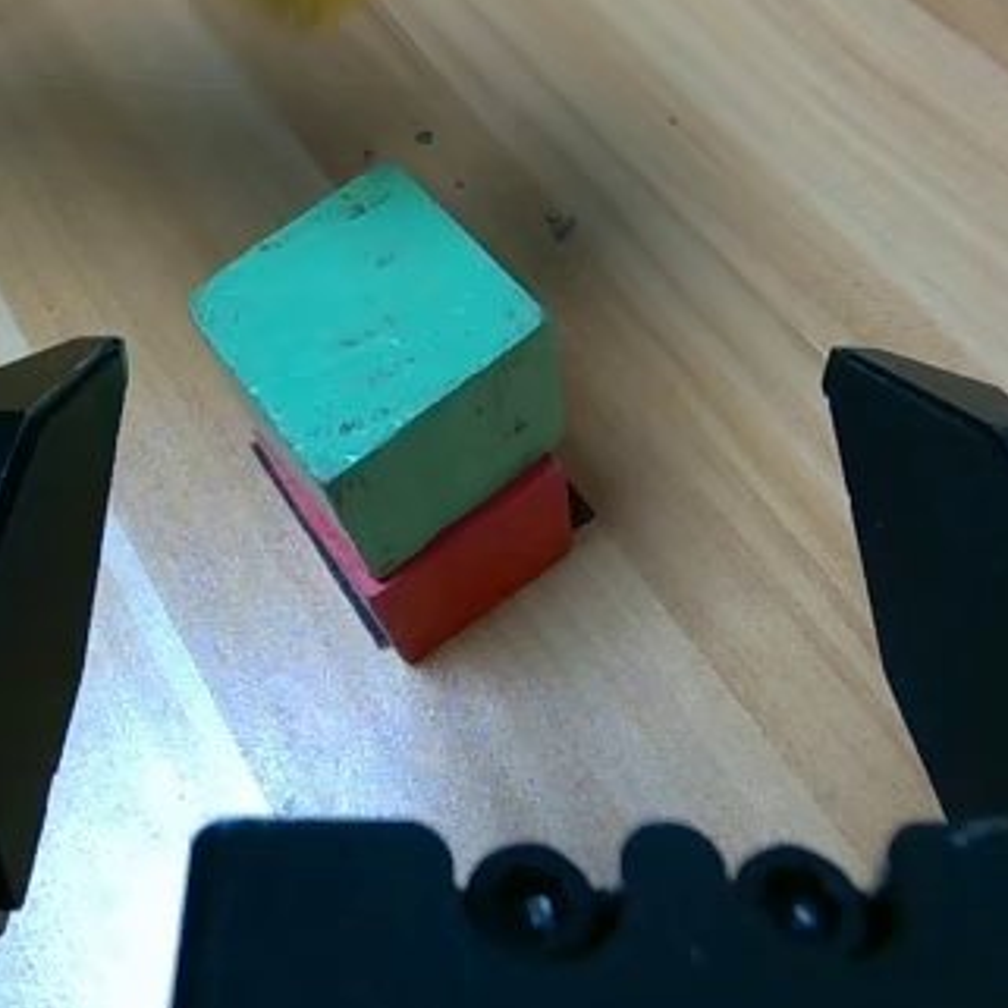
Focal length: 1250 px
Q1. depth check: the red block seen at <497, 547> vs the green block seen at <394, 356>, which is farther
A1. The red block.

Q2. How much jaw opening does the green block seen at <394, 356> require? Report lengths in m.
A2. 0.041m.

